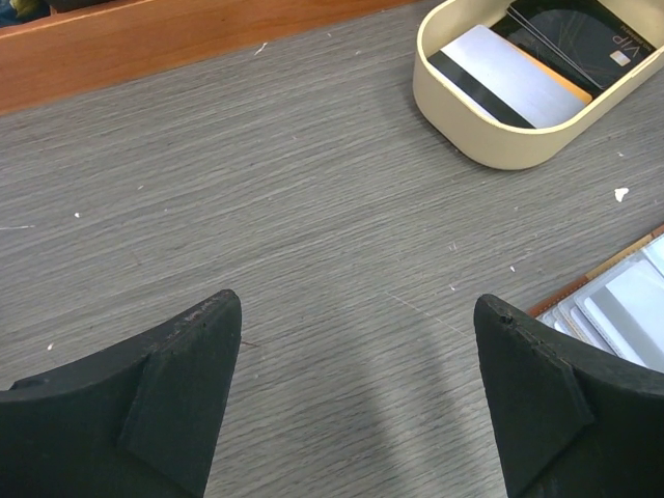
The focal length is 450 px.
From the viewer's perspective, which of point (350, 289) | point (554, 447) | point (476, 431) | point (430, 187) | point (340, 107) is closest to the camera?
point (554, 447)

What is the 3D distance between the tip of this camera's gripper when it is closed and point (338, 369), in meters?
0.08

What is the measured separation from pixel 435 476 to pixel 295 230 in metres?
0.14

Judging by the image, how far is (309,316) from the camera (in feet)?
0.75

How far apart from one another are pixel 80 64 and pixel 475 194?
240 mm

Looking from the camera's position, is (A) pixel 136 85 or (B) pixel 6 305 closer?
(B) pixel 6 305

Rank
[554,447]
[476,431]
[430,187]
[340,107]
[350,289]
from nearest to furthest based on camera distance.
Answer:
[554,447]
[476,431]
[350,289]
[430,187]
[340,107]

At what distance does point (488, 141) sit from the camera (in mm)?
233

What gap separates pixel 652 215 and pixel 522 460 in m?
0.20

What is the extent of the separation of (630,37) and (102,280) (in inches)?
13.62

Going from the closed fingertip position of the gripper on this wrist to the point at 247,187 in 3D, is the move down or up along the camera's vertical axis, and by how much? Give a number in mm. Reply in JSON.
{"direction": "up", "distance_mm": 54}

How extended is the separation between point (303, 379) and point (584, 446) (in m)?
0.16

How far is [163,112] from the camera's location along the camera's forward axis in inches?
11.08

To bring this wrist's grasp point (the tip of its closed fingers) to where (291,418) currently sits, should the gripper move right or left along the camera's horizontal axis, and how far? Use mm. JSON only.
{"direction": "left", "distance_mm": 27}

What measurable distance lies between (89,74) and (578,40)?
0.30 m

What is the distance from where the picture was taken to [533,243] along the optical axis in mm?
236

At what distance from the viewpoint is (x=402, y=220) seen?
0.805 feet

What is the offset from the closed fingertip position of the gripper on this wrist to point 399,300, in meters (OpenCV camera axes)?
(0.027, 0.008, 0.079)

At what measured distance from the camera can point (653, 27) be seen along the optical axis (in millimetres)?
275

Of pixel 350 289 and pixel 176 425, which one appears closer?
pixel 176 425

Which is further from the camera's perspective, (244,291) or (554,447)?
(244,291)

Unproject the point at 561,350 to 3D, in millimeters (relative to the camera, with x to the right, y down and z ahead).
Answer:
(48, 21, 90)

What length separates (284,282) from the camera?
0.24 m

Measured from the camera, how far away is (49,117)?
283mm

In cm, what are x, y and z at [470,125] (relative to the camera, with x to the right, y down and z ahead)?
(7.4, -6.6, 23.3)

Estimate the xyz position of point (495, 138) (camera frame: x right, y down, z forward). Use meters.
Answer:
(0.085, -0.057, 0.227)

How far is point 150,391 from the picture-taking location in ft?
0.29
